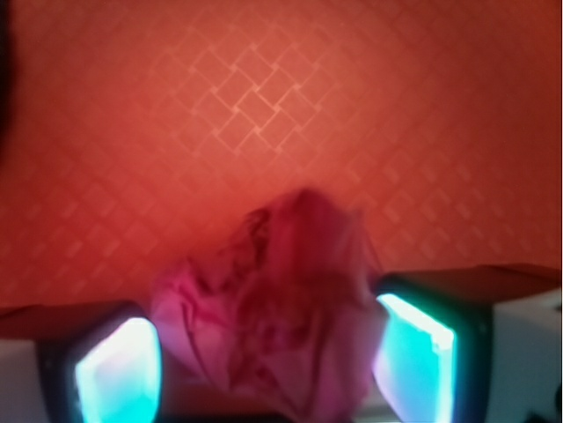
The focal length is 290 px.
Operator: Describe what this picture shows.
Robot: A crumpled, pinkish-red piece of material sits between two glowing gripper fingers over a red surface with a woven-looking pattern.
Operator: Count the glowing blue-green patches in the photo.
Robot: There are two glowing blue-green patches.
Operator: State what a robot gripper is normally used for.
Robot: Grasping and moving objects
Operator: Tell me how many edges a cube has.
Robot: A cube has twelve edges.
Operator: Straight-line distance, the spot at column 253, row 55 to the tray floor at pixel column 264, row 115? Tell me briefly.
Robot: It comes to 0.7in.
Operator: What distance is the tray floor at pixel column 264, row 115 from the camera at? Tell me briefly.
Robot: Depth: 3.5in.
